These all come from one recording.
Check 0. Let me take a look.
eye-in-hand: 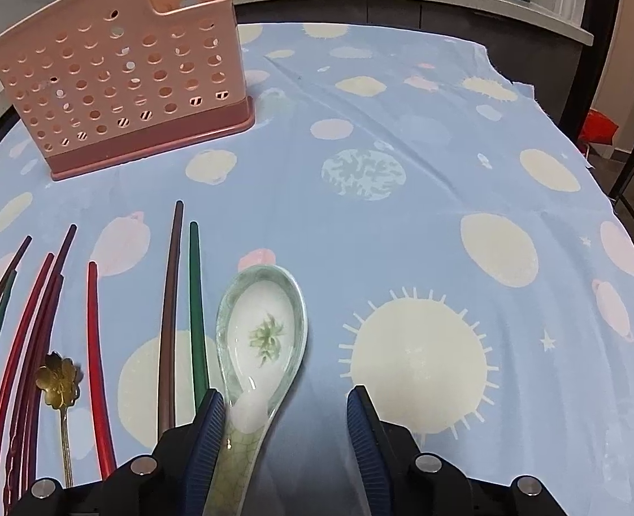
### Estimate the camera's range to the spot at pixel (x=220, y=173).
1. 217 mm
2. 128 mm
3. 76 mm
1. 217 mm

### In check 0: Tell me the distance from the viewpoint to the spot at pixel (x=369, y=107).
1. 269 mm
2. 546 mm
1. 269 mm

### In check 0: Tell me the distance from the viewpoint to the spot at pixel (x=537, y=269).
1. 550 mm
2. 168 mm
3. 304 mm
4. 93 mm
2. 168 mm

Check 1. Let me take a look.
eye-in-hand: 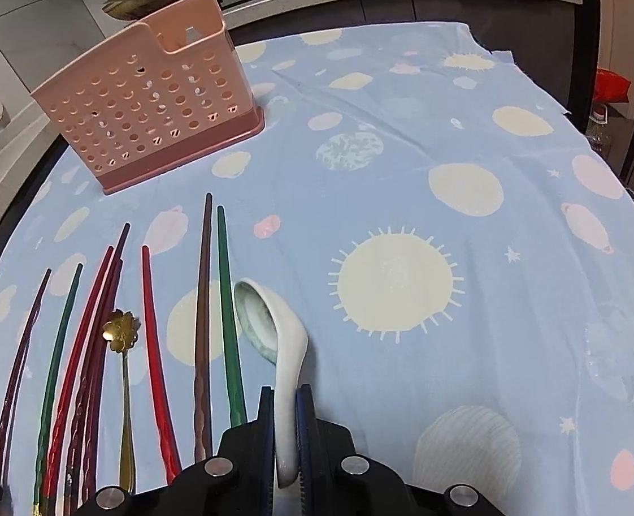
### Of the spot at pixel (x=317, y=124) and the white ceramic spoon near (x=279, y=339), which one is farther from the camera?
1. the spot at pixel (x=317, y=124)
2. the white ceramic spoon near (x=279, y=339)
1. the spot at pixel (x=317, y=124)

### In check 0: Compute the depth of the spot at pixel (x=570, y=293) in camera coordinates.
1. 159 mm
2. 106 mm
1. 159 mm

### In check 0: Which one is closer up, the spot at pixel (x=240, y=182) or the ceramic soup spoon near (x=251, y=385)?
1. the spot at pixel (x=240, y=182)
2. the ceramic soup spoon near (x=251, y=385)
2. the ceramic soup spoon near (x=251, y=385)

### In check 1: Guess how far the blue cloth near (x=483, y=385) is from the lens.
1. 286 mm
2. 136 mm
2. 136 mm

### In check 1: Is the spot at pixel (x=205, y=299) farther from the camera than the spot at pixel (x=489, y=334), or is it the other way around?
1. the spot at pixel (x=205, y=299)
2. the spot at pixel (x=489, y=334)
1. the spot at pixel (x=205, y=299)

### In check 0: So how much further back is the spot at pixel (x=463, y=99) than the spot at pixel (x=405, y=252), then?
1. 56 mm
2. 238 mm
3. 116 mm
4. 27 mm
3. 116 mm

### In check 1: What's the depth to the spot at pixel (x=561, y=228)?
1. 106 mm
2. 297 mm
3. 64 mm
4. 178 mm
4. 178 mm

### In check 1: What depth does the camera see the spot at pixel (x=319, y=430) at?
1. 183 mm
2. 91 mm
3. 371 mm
2. 91 mm

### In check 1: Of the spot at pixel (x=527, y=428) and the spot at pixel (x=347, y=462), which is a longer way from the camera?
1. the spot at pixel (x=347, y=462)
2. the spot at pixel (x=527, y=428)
2. the spot at pixel (x=527, y=428)

